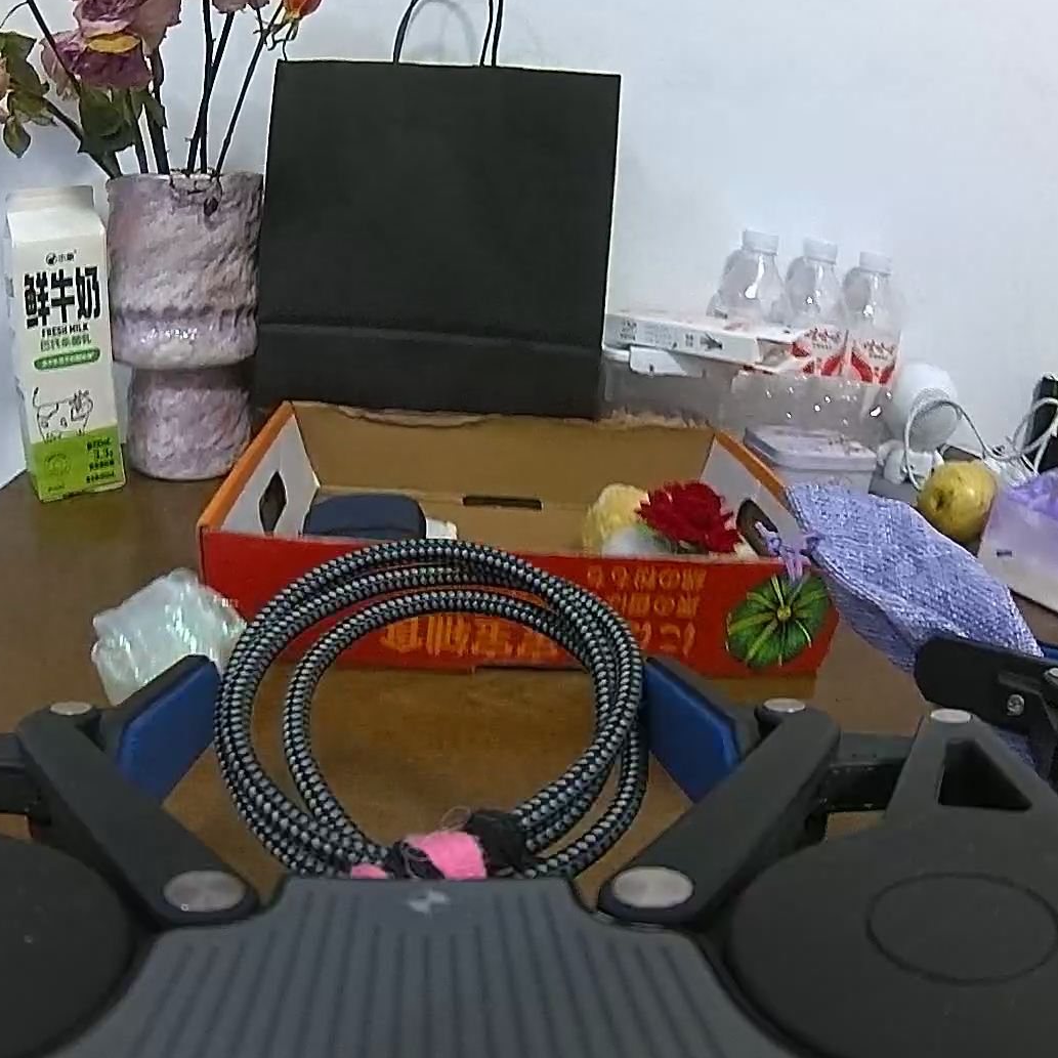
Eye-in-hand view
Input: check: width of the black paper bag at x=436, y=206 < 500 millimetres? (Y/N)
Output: Y
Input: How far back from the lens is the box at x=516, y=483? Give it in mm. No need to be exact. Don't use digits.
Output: five hundred sixty-five millimetres
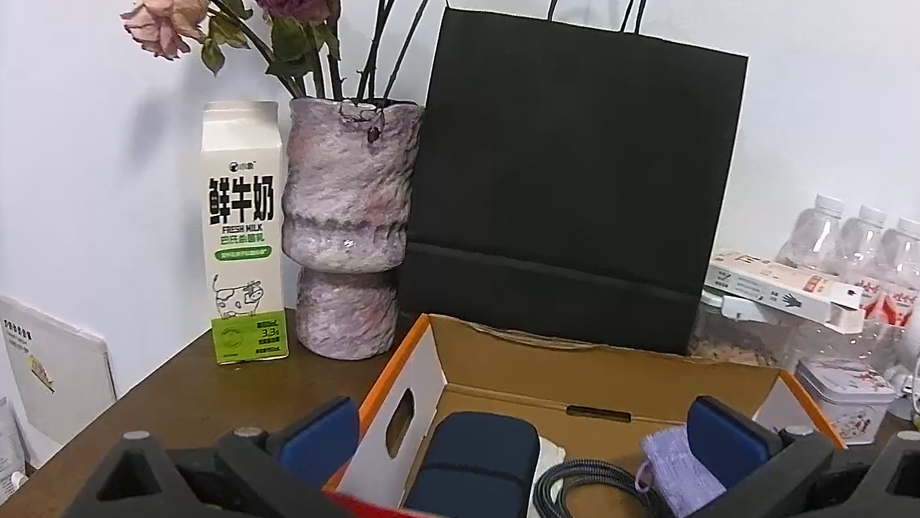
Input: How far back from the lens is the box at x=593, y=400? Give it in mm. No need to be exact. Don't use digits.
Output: four hundred forty millimetres
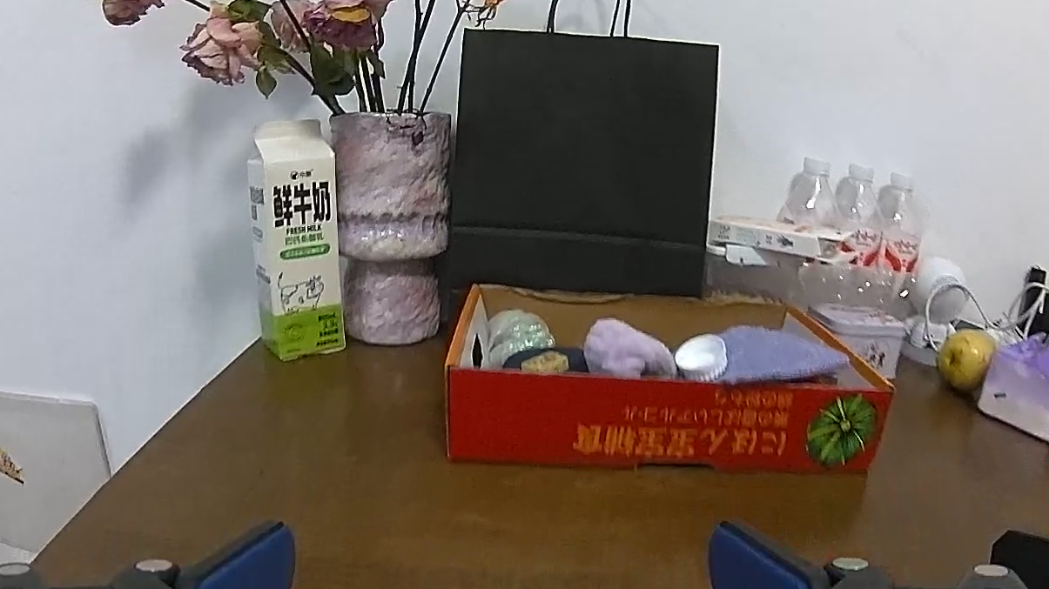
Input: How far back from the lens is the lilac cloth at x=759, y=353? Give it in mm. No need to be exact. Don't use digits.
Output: four hundred fifty-one millimetres
